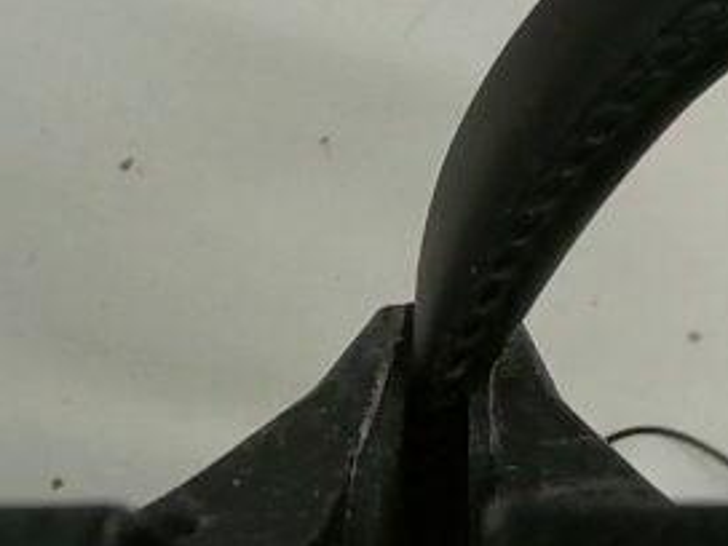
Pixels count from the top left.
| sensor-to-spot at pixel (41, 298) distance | 45.9 centimetres |
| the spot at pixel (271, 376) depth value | 46.8 centimetres |
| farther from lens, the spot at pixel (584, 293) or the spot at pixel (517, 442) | the spot at pixel (584, 293) |
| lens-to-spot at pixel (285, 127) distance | 50.7 centimetres |
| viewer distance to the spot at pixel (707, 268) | 53.1 centimetres |
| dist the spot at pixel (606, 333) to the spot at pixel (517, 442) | 42.6 centimetres |
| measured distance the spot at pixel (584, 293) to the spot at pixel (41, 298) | 24.8 centimetres |
